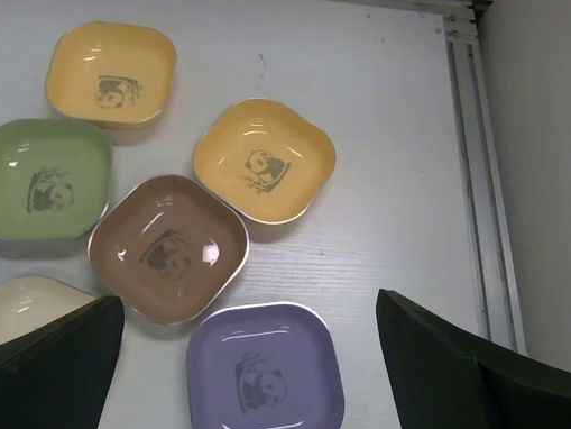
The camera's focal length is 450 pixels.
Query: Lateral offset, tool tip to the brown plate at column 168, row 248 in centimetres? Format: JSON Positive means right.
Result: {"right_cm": -9.7}
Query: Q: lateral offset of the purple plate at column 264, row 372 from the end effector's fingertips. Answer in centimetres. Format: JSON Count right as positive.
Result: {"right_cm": 0.5}
